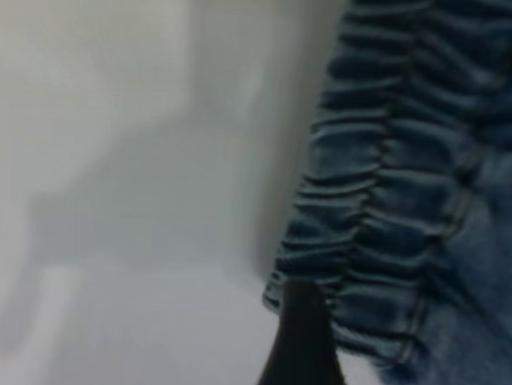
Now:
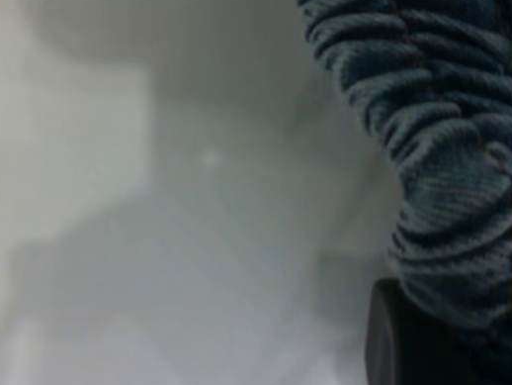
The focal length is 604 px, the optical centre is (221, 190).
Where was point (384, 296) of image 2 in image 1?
on the gripper
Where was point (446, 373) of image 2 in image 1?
on the gripper
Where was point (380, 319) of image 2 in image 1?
on the gripper
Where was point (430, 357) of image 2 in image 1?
on the gripper
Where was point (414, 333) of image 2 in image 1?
on the gripper
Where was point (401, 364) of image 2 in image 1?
on the gripper
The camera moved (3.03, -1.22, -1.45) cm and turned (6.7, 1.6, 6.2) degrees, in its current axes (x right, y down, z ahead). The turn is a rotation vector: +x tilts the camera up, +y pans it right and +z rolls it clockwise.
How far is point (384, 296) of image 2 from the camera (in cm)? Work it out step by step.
Same point in image 1: it moves with the camera, so can't triangulate
Estimated depth: about 12.0 cm
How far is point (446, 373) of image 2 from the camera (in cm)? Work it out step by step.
Same point in image 1: it moves with the camera, so can't triangulate
Estimated depth: about 9.2 cm
